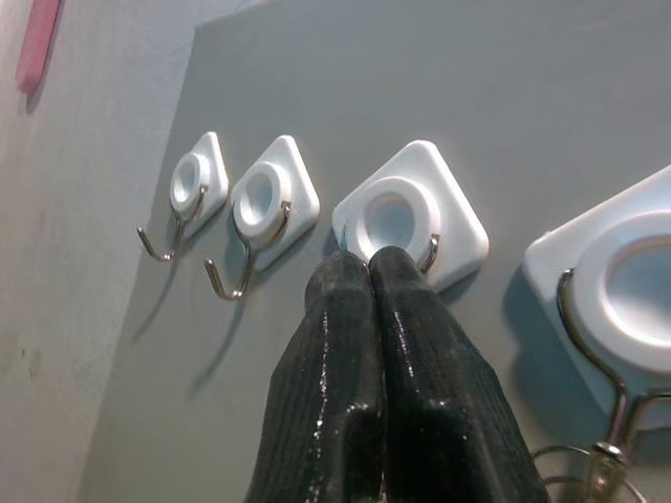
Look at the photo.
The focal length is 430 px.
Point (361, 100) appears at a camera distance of 14.1 centimeters.
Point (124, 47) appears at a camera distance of 32.2 centimeters.
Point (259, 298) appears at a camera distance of 16.1 centimeters.
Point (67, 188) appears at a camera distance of 35.5 centimeters.
